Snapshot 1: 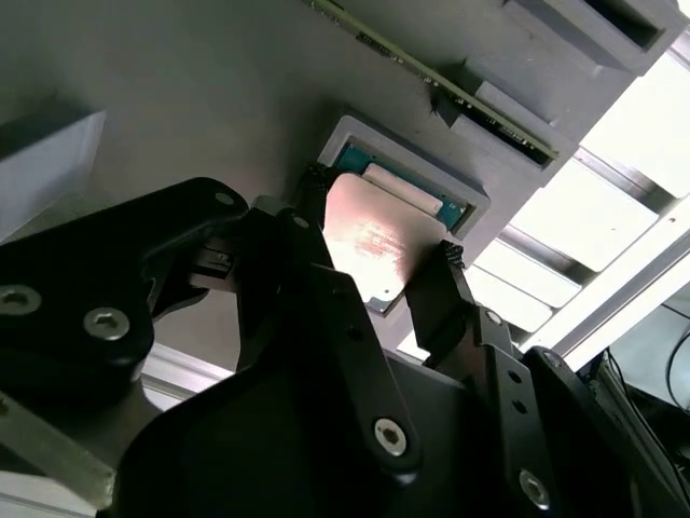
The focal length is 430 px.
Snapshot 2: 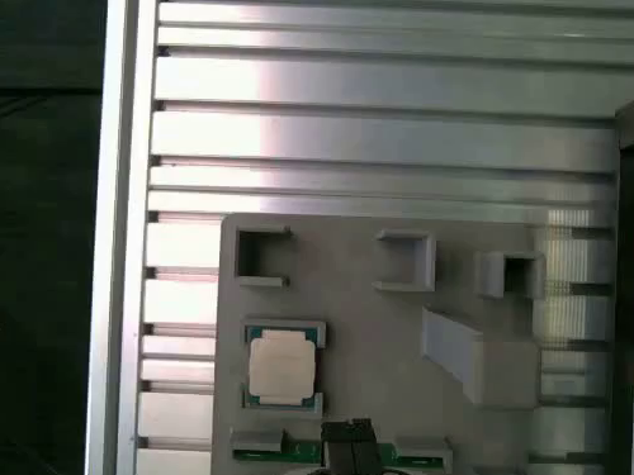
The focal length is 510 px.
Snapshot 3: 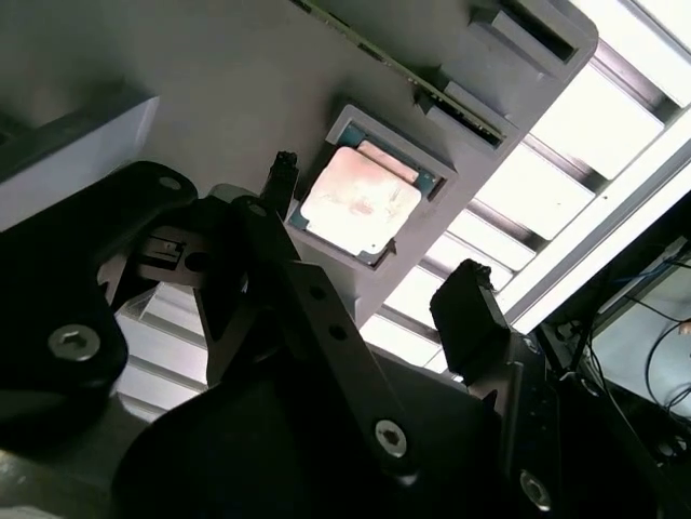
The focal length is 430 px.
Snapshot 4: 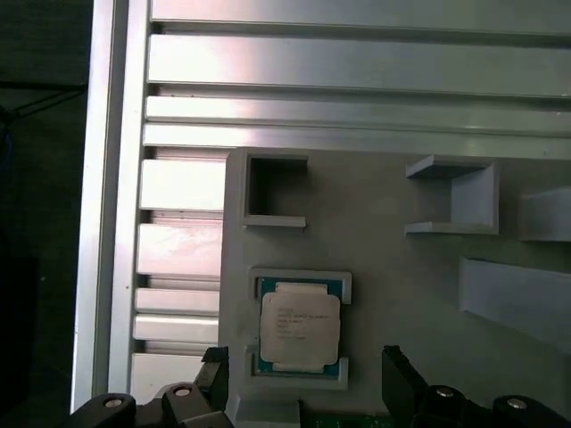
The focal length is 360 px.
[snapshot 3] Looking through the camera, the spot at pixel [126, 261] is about 9.0 centimetres away.
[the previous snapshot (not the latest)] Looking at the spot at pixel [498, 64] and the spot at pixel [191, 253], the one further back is the spot at pixel [498, 64].
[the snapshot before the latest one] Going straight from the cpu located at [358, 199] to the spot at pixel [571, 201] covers 10.8 centimetres.
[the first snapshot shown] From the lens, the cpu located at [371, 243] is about 14.4 centimetres away.
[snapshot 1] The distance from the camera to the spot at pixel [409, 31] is 12.5 centimetres.
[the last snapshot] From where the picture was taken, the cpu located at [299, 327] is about 19.2 centimetres away.
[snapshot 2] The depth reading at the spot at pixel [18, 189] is 122.7 centimetres.
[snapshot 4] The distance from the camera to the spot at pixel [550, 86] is 21.7 centimetres.
